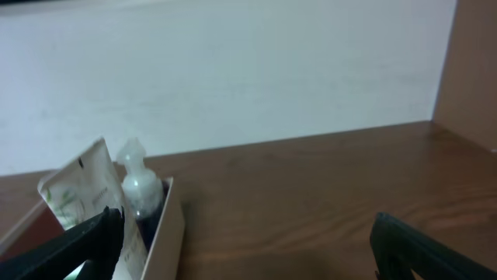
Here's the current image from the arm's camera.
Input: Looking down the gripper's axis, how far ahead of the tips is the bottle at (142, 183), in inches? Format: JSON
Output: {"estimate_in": 7.5}
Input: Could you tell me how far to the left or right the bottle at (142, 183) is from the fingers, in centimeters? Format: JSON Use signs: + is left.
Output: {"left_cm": 13.1}
